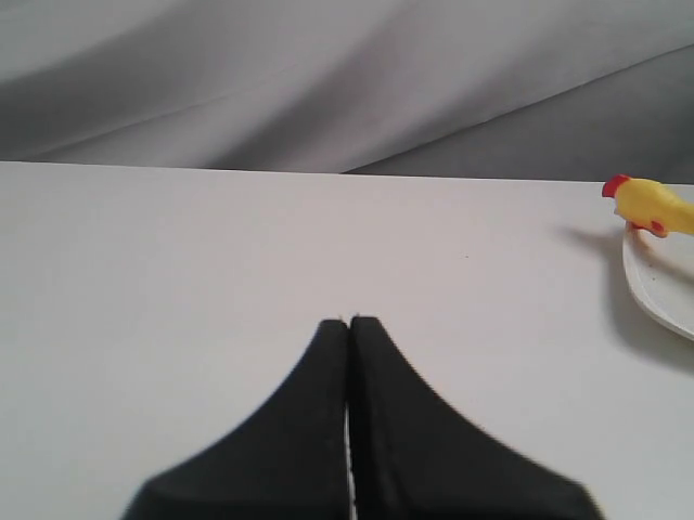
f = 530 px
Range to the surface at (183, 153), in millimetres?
~748 millimetres.

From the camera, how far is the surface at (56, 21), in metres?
~0.638 metres.

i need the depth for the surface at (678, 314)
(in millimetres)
~435 millimetres.

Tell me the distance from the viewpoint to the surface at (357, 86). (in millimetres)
~740 millimetres.

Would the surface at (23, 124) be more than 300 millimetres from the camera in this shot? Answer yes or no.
Yes.

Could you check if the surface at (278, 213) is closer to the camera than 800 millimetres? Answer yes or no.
Yes.

